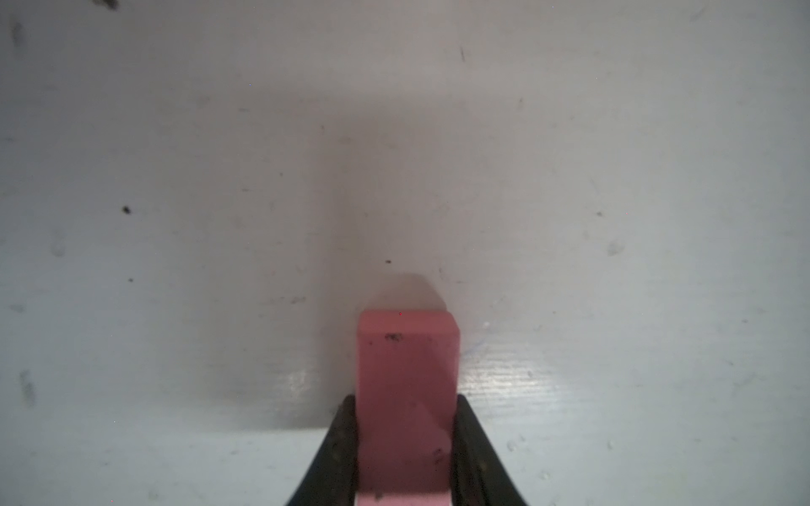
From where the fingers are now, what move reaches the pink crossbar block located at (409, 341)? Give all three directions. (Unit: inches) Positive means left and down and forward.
[-0.1, -1.3, -0.2]
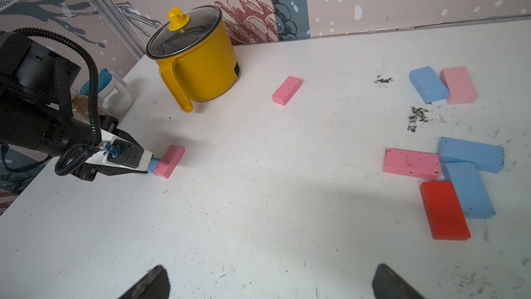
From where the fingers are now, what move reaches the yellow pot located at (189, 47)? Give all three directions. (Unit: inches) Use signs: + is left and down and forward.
[6.0, -3.4, 14.0]
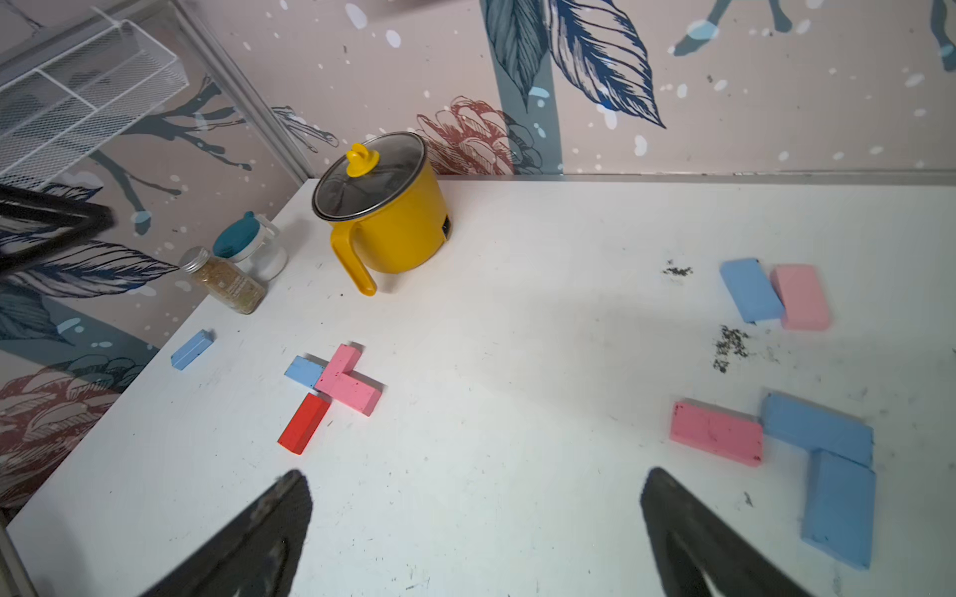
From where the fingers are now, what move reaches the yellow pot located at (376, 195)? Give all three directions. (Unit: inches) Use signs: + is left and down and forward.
[4.9, -0.2, 14.1]
